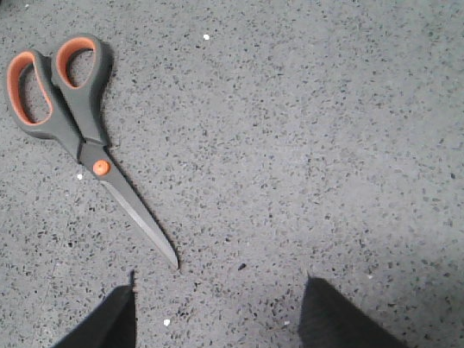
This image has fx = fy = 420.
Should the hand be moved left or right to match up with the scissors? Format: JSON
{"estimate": "left"}
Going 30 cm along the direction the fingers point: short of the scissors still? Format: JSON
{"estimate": false}
